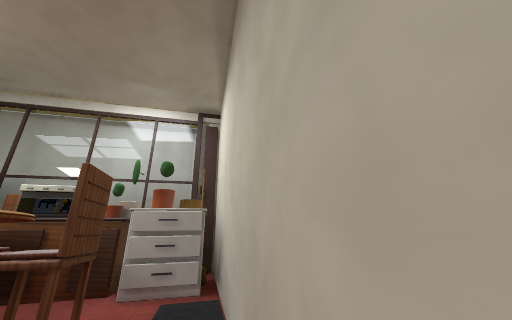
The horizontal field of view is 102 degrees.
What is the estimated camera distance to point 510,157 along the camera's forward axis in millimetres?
155

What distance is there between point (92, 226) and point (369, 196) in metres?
1.96

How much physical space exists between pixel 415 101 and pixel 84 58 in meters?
4.01

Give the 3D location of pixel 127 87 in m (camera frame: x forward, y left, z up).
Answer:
(3.546, 2.189, 1.235)

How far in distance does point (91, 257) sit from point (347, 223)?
6.623 ft

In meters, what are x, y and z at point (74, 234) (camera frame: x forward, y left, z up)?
(1.367, 1.192, -0.489)

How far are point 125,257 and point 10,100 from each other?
3709 millimetres

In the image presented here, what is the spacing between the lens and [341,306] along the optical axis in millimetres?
327

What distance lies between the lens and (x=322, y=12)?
0.45m

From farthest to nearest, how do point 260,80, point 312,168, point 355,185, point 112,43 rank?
point 112,43
point 260,80
point 312,168
point 355,185

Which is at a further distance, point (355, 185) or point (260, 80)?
point (260, 80)

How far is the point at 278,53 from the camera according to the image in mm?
731

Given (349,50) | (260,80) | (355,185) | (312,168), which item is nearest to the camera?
(355,185)

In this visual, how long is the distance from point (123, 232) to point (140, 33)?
2.47 metres

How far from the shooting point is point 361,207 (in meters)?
0.30

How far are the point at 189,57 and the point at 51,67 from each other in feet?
6.90

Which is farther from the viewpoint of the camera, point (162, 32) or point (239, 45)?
point (162, 32)

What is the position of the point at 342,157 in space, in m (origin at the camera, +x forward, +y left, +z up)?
(0.348, -0.145, 0.004)

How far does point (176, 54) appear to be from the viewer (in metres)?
2.91

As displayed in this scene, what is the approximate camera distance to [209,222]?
3.62 meters

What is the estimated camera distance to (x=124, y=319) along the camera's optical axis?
5.367 feet

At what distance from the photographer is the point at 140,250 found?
218.4 centimetres

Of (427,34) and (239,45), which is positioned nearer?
(427,34)
